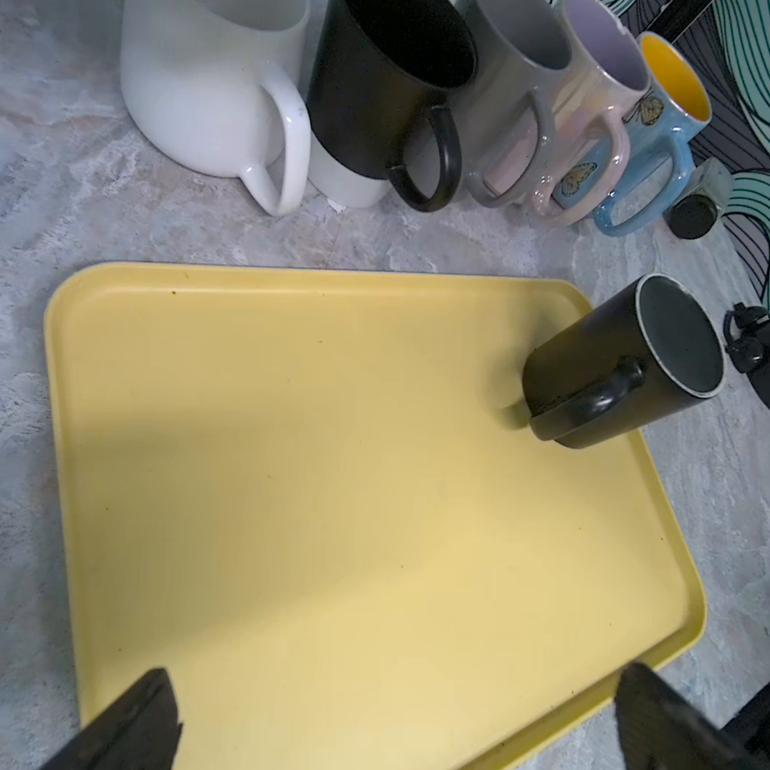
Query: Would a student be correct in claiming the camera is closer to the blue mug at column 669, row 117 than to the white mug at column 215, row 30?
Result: No
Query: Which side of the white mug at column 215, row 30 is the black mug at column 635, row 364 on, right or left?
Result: Right
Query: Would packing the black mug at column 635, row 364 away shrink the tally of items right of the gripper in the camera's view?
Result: Yes
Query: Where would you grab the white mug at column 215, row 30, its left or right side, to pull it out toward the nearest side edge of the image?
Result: Left
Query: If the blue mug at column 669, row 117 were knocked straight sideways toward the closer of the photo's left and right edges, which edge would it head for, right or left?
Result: Right
